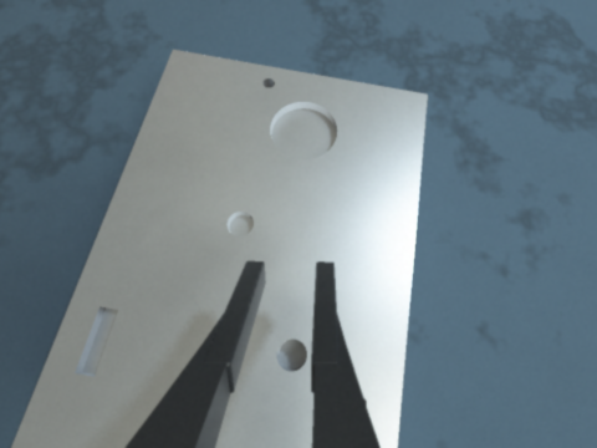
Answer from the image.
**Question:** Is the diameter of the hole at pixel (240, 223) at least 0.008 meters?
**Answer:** Yes

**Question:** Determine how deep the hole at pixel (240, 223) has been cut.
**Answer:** 0.005 meters

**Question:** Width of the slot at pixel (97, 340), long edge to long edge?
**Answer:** 0.008 meters

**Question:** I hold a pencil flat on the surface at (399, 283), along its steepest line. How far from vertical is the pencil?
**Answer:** 90 degrees

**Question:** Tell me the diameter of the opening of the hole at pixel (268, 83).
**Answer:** 0.006 meters

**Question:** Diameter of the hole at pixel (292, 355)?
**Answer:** 0.012 meters

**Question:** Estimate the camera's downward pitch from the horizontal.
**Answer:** 71 degrees

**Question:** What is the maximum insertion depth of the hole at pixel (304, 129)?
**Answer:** 0.005 meters

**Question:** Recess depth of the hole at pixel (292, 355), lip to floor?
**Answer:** 0.014 meters

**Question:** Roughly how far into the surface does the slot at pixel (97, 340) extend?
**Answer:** 0.004 meters

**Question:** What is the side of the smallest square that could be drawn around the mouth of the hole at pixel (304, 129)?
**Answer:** 0.033 meters

